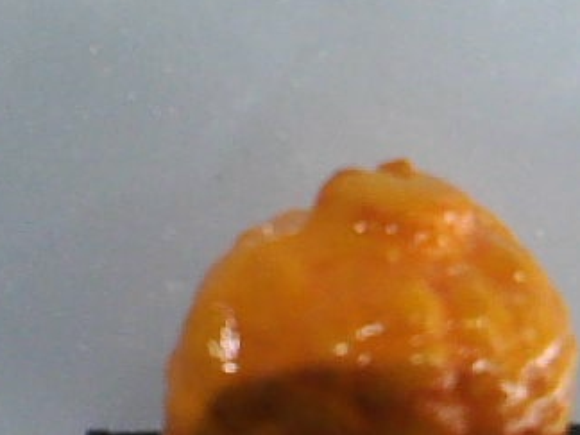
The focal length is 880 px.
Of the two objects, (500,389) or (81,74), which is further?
(81,74)

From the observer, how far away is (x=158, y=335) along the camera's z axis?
0.423ft

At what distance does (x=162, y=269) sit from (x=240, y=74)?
30 millimetres

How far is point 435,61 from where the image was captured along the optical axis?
11.7 cm

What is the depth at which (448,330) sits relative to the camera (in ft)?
0.28

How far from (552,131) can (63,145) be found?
67mm

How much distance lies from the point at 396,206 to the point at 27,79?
5.9 cm

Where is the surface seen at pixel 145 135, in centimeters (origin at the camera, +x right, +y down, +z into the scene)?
(-2.0, -1.1, 12.3)

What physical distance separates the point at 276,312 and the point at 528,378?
0.03 m

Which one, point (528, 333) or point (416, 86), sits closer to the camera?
point (528, 333)

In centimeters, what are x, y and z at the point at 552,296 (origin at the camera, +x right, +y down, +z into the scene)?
(3.5, 1.1, 11.7)

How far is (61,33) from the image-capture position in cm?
12.1

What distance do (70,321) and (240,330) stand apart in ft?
0.17

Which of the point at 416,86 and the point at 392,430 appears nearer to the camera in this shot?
the point at 392,430

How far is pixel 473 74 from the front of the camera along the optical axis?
0.382ft

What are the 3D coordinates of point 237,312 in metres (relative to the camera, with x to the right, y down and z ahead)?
(-0.005, 0.009, 0.088)

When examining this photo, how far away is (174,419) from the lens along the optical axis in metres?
0.09

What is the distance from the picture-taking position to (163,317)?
0.13 m

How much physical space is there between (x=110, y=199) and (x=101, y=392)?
2.9 centimetres

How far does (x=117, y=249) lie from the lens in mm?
127

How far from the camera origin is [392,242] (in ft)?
0.29
